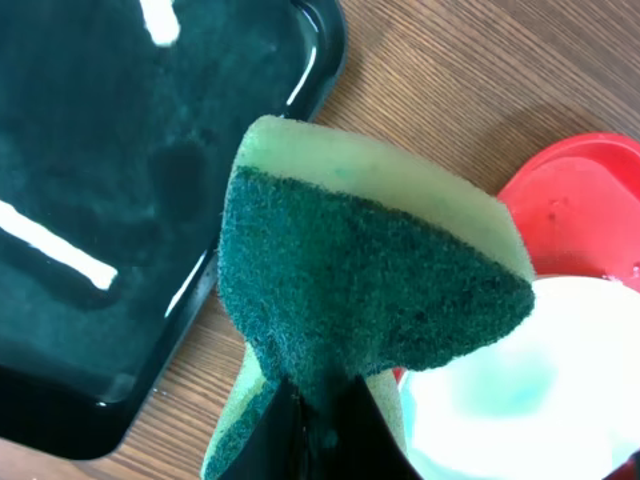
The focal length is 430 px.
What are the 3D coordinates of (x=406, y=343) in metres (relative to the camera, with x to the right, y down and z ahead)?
(0.017, 0.020, 0.086)

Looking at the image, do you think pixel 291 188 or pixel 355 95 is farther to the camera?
pixel 355 95

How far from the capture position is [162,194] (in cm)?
22.3

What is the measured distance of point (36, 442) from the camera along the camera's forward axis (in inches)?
9.23

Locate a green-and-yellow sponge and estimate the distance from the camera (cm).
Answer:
[363,267], 7.9 cm

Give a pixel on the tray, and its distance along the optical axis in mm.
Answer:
(619, 200), 241 mm

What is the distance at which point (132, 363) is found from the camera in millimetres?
261

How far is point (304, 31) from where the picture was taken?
19.9cm

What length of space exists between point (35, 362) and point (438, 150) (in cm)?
26.1

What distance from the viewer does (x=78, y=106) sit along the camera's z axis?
0.20 metres

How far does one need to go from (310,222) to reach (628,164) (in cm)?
22.5

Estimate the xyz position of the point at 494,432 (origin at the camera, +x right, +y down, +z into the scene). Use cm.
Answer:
(12.2, 13.5, 29.9)

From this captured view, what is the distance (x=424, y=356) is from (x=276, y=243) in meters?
0.04

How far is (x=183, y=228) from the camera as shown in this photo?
0.23 metres

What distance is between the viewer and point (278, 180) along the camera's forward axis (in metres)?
0.08

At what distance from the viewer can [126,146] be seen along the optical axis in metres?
0.21

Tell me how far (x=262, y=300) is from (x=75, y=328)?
0.21m

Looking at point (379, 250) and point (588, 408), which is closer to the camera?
point (379, 250)

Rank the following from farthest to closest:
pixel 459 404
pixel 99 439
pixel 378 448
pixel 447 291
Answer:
pixel 459 404 → pixel 99 439 → pixel 447 291 → pixel 378 448
